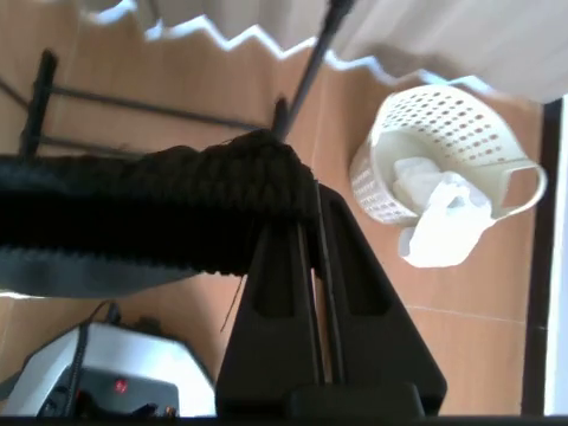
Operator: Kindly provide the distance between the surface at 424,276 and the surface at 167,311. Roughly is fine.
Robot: 83 cm.
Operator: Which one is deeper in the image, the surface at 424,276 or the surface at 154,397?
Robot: The surface at 424,276.
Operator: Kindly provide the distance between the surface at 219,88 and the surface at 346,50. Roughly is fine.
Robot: 43 cm.
